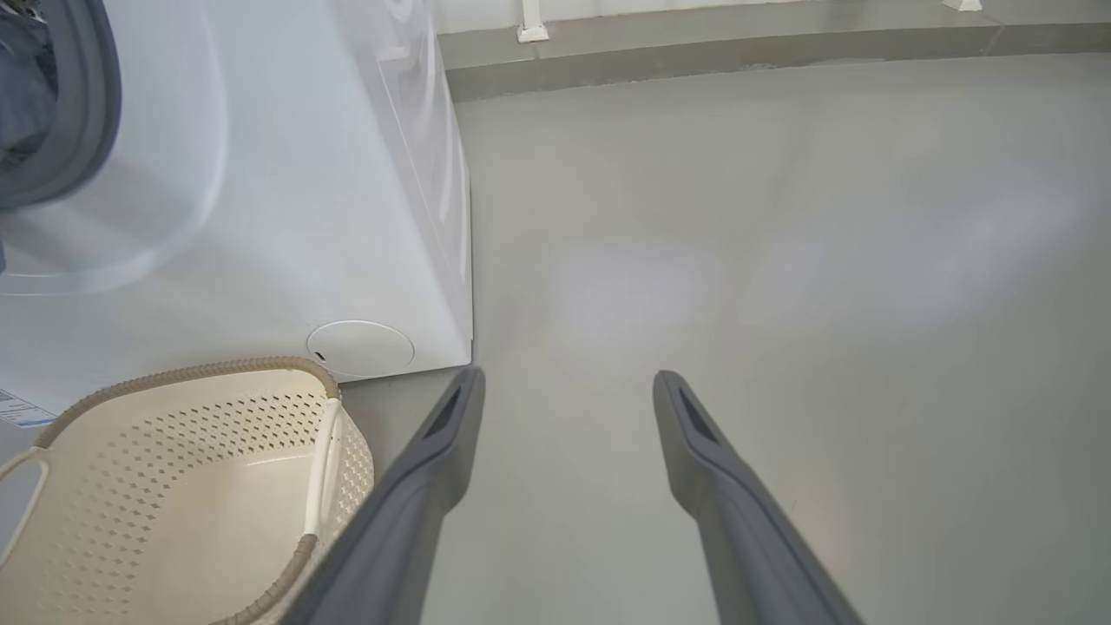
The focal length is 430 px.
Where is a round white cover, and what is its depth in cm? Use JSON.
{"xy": [360, 347], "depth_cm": 42.3}
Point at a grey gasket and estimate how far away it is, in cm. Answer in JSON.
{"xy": [88, 114], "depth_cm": 24.2}
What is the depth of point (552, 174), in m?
0.699
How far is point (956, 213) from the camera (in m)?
0.586
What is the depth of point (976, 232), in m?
0.562
